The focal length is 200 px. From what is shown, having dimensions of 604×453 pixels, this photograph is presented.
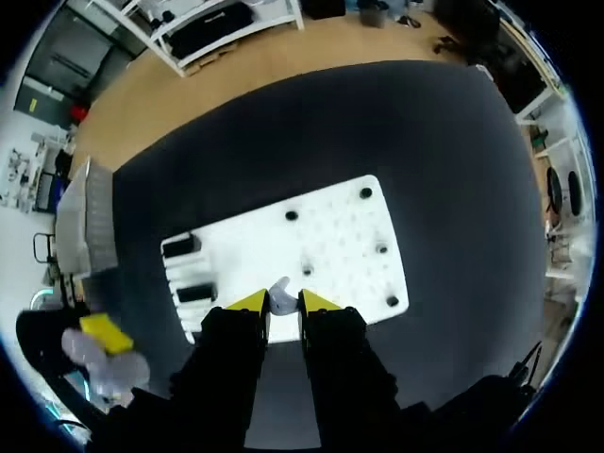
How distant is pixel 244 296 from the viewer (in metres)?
0.22

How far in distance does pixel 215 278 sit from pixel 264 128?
0.655 feet

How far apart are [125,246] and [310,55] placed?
152.9 centimetres

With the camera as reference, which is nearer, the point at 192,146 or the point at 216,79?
the point at 192,146

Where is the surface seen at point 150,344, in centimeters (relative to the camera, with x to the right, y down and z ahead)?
(-26.7, 23.9, 25.4)

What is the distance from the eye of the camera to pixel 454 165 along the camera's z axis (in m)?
0.19

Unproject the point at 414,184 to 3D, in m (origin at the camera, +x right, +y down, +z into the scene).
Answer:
(0.143, -0.041, 0.197)

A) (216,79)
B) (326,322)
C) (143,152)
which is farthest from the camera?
(216,79)

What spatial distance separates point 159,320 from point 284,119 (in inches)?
14.32

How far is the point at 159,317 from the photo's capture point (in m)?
0.25

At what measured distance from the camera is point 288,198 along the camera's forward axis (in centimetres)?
22.4

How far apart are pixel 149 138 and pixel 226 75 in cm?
81.3

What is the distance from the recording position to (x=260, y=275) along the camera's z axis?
21.8cm

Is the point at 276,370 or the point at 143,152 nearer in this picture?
the point at 276,370

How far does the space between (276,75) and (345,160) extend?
1.27 metres

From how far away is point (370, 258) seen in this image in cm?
19.7

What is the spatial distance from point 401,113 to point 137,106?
2386 mm

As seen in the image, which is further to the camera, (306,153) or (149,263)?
(149,263)

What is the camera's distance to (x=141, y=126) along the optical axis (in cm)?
131.4

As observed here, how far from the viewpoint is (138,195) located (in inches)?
10.95

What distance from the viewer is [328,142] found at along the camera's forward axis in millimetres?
220

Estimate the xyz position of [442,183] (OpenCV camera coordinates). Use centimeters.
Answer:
(18.4, -4.4, 18.9)

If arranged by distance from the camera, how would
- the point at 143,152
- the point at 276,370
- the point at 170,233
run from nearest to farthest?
the point at 276,370
the point at 170,233
the point at 143,152
